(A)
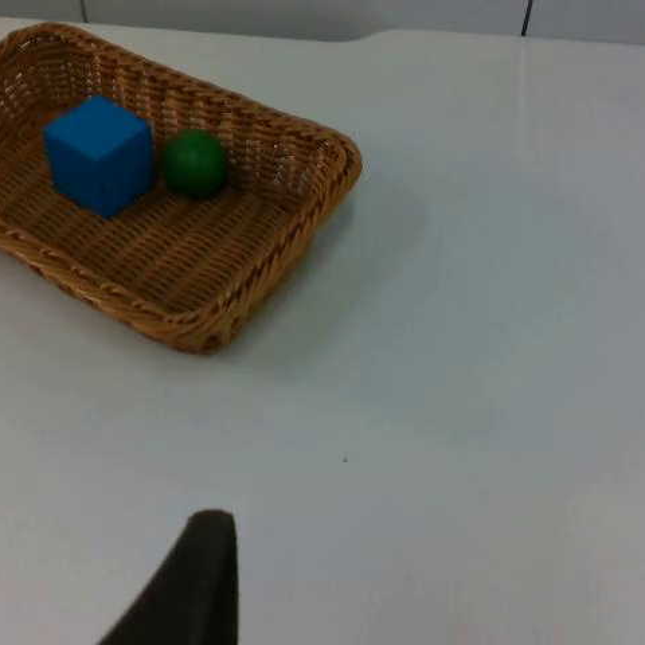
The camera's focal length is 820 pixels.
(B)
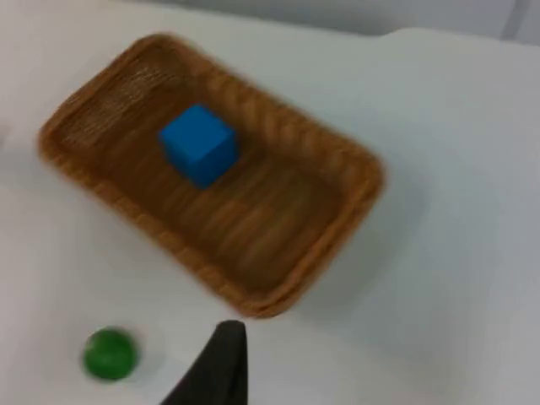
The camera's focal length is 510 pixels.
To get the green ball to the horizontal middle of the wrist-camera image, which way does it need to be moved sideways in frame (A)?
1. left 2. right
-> 2
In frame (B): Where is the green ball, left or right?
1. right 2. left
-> 2
